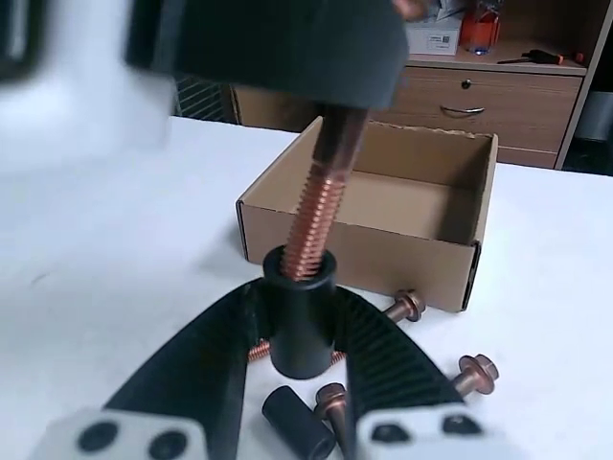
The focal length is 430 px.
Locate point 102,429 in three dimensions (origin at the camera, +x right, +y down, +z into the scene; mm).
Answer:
(-36, 33, 73)

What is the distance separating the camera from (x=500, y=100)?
116.3 cm

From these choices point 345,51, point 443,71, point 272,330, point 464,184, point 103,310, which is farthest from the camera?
point 443,71

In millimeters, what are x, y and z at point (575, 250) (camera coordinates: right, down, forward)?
(183, 14, 308)

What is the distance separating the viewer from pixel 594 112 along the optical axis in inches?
48.75

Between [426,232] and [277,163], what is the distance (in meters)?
0.123

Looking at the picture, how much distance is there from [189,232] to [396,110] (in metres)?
1.058

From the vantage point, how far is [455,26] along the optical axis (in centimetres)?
118.9

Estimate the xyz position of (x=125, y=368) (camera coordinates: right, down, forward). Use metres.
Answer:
(-0.103, 0.075, 0.235)

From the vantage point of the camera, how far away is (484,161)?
35.3cm

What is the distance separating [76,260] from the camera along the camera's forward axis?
311 millimetres

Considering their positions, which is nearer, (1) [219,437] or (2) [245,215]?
(1) [219,437]

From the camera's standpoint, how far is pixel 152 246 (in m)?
0.321

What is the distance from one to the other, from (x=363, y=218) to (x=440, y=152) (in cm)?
9.0

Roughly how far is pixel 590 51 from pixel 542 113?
0.571 ft

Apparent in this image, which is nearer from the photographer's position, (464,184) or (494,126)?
(464,184)

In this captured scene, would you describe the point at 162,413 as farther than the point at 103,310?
No

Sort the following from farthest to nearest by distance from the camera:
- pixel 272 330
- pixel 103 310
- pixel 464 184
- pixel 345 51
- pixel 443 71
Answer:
pixel 443 71 > pixel 464 184 > pixel 103 310 > pixel 272 330 > pixel 345 51

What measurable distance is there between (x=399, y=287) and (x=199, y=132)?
1.083 feet

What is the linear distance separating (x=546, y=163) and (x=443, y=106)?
1.072ft

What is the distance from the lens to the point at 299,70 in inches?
2.57

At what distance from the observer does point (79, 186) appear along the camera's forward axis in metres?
0.397

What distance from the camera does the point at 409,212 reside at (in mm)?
348
